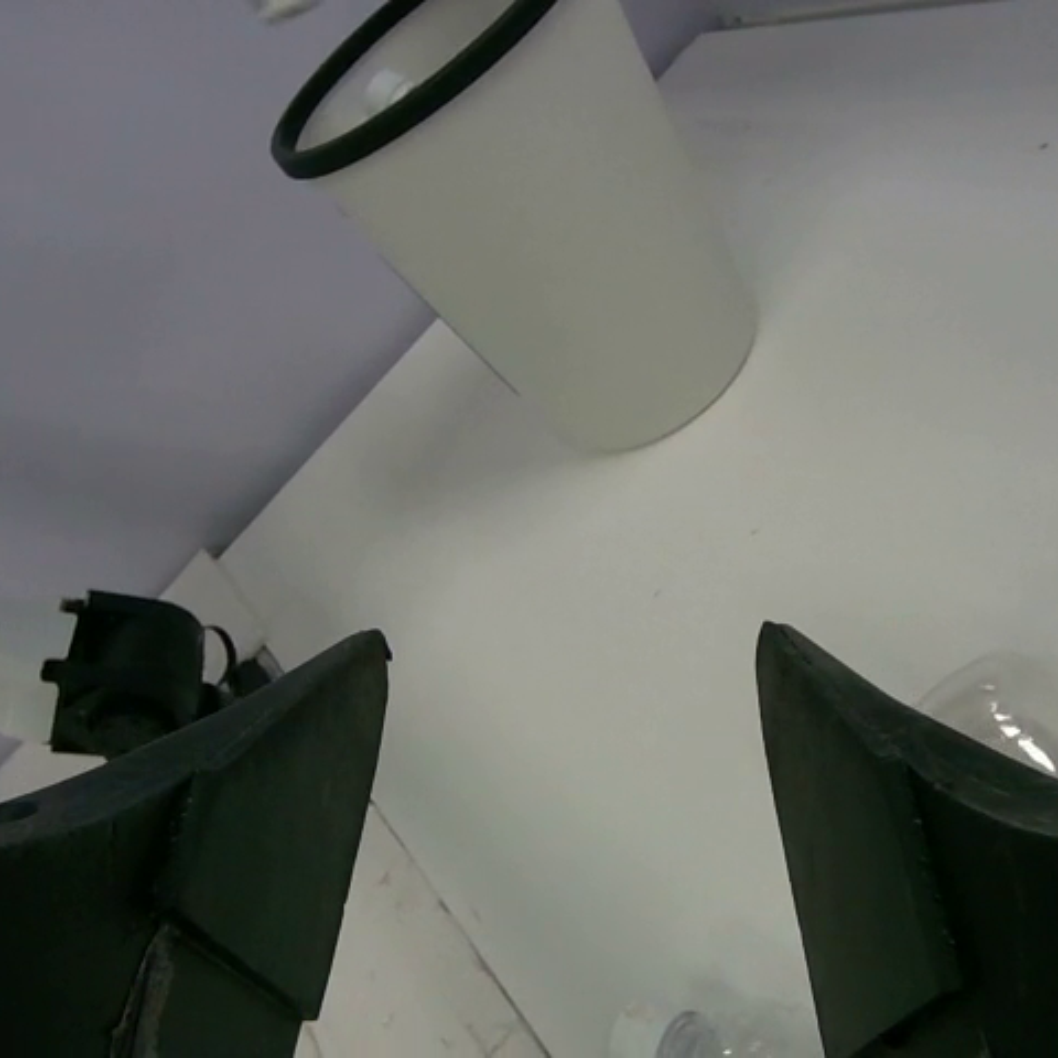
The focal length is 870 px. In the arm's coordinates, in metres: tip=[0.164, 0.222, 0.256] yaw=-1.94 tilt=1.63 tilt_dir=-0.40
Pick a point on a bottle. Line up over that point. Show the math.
Bottle: at (1006, 699)
Where the gripper would land: (934, 999)
Offset right in the picture ≈ 0.057 m
Offset up in the picture ≈ 0.071 m
Picture right, in the arm's axes = (cos(yaw), sin(yaw)) = (cos(-1.94), sin(-1.94)) = (-0.361, -0.933)
Picture up, in the arm's axes = (-sin(yaw), cos(yaw)) = (0.933, -0.361)
Move = offset right × picture right + offset up × picture up = 0.057 × (-0.361, -0.933) + 0.071 × (0.933, -0.361) = (0.046, -0.079) m
Goal = tip + move = (0.164, 0.222) + (0.046, -0.079) = (0.210, 0.143) m
Distance to move = √(0.046² + (-0.079)²) = 0.091 m
Lined up before moving (within 0.02 m)? 0.091 ≥ 0.02, so no
